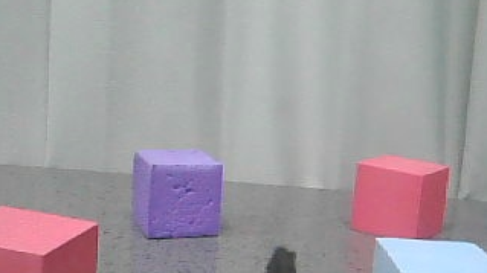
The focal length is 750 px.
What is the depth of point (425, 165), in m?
0.66
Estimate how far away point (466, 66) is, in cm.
78.9
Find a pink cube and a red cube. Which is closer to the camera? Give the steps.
Pink cube: pixel (14, 270), depth ≈ 35.9 cm
Red cube: pixel (402, 191), depth ≈ 62.5 cm
Depths: 35.9 < 62.5
Closer to the camera: pink cube
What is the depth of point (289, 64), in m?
0.78
